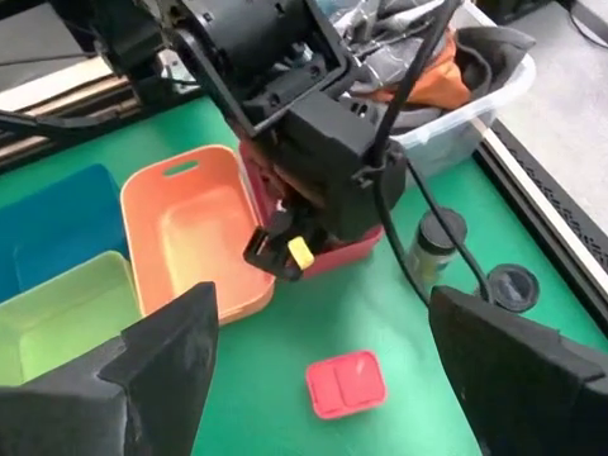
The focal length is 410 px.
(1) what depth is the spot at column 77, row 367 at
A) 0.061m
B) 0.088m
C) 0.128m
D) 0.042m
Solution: A)
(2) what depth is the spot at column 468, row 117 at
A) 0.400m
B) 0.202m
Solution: A)
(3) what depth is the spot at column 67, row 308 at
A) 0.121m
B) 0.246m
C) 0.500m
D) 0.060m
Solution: C)
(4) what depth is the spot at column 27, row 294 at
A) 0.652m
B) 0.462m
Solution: B)
